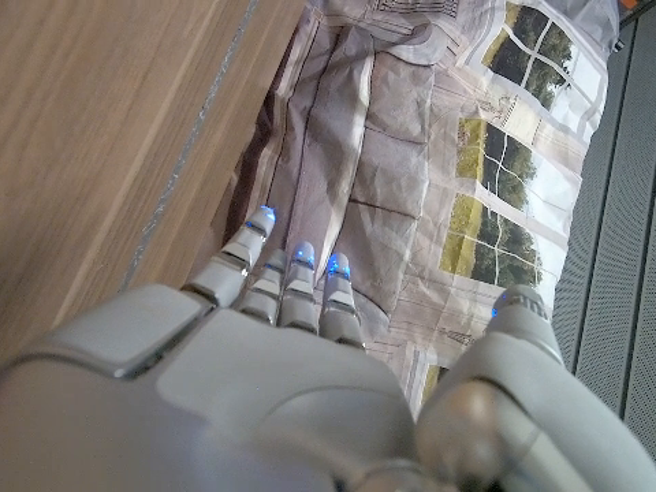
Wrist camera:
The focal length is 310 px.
Quick one: depth of pixel x=592, y=55?
[A] 393.5 centimetres
[B] 180.8 centimetres
[C] 83.1 centimetres
[C] 83.1 centimetres
depth from camera for pixel x=533, y=26
[A] 76.8 centimetres
[B] 186.3 centimetres
[C] 119.6 centimetres
[D] 49.3 centimetres
[A] 76.8 centimetres
In three-dimensional space, how far apart are pixel x=379, y=202 and pixel x=592, y=55?
[A] 44.7 centimetres
[B] 75.4 centimetres
[C] 26.5 centimetres
[B] 75.4 centimetres
Pixel x=179, y=137: more than 20 centimetres from the lens or not?
[A] No
[B] Yes
[B] Yes
Tell me the distance from the camera to pixel x=379, y=202.
[A] 93.5 centimetres
[B] 61.6 centimetres
[C] 215.7 centimetres
[D] 142.0 centimetres
[B] 61.6 centimetres
How far from the camera would you say pixel x=618, y=114 is?
[A] 154.3 centimetres
[B] 90.0 centimetres
[A] 154.3 centimetres
